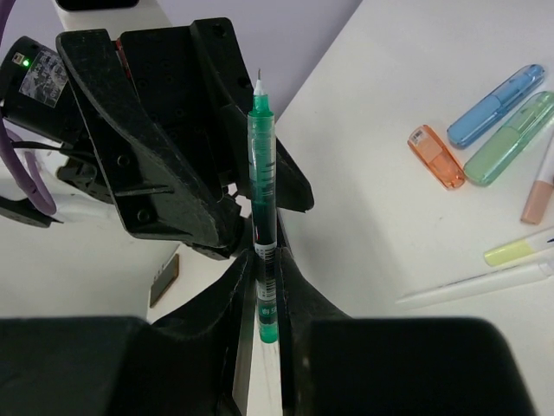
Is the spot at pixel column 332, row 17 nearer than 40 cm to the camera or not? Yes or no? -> No.
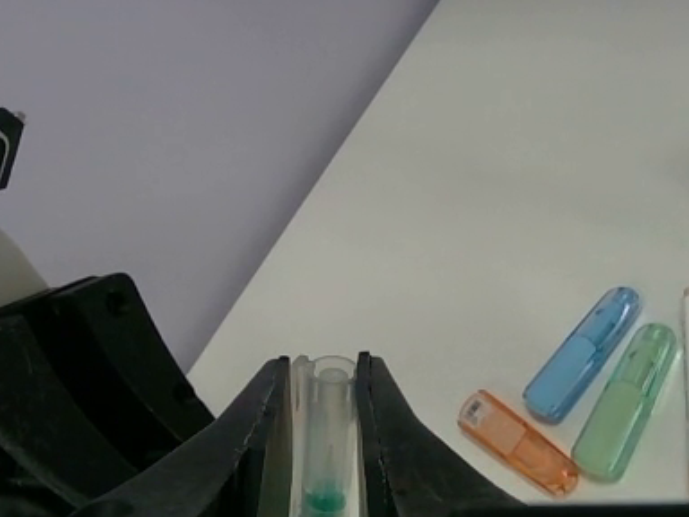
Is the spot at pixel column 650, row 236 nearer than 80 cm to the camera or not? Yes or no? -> Yes.
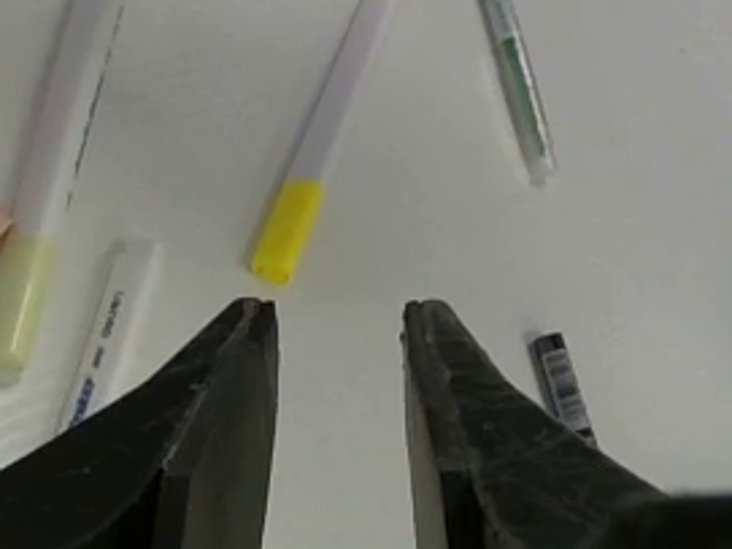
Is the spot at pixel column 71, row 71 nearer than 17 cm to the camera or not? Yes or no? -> No.
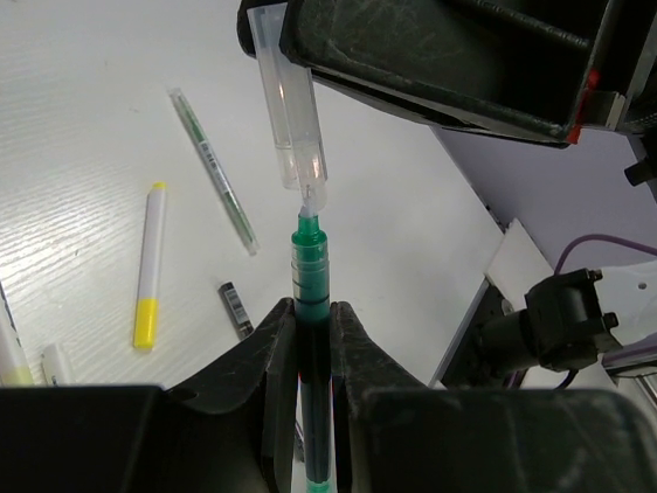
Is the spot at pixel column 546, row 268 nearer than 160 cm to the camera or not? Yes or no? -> Yes.
